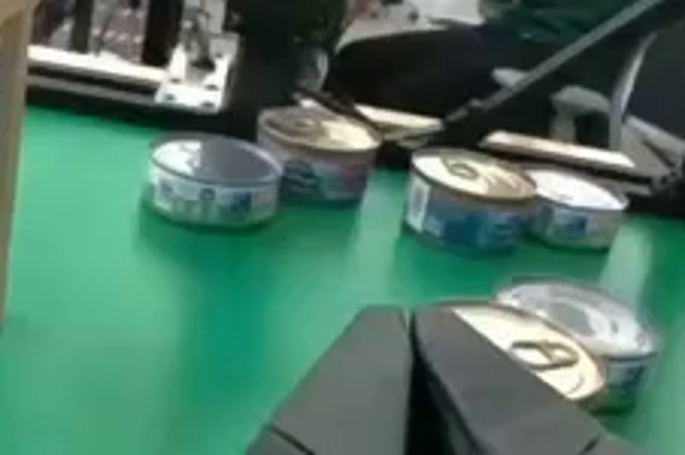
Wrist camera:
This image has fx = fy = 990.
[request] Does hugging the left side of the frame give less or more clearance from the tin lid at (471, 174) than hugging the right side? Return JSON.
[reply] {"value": "more"}
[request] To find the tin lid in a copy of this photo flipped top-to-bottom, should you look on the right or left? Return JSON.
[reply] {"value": "right"}
